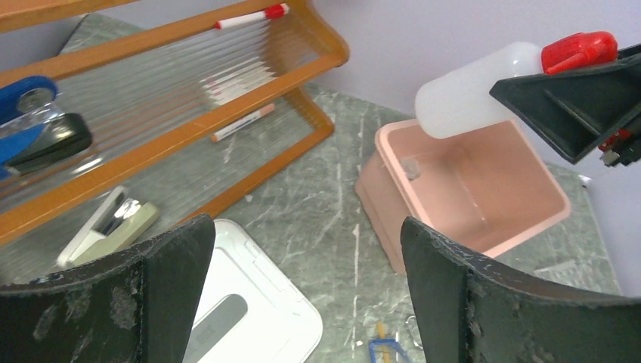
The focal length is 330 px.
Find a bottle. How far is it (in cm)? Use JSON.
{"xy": [457, 109], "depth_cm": 29.2}
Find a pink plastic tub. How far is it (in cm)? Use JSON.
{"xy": [481, 190], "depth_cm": 62.5}
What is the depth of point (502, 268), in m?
0.088
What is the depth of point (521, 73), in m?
0.243
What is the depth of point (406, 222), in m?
0.141
